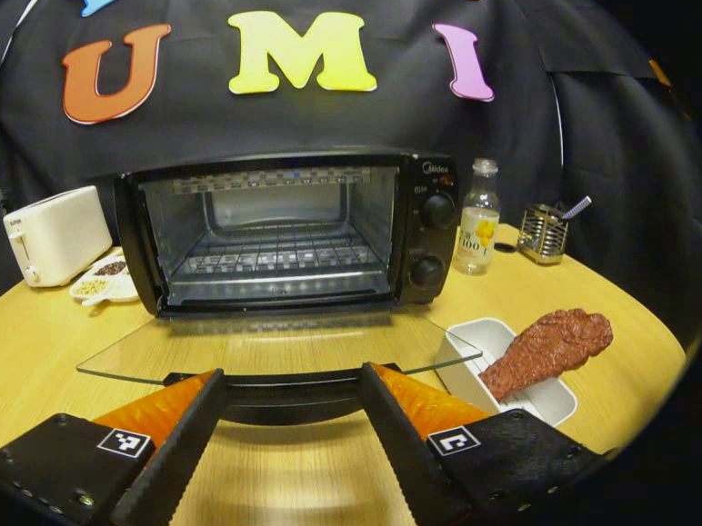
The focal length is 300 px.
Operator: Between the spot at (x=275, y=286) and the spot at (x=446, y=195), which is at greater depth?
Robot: spot at (x=275, y=286)
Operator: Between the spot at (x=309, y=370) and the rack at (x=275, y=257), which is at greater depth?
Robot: rack at (x=275, y=257)
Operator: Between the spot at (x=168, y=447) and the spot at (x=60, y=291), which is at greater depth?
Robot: spot at (x=60, y=291)
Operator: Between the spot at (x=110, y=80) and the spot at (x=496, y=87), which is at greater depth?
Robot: spot at (x=496, y=87)
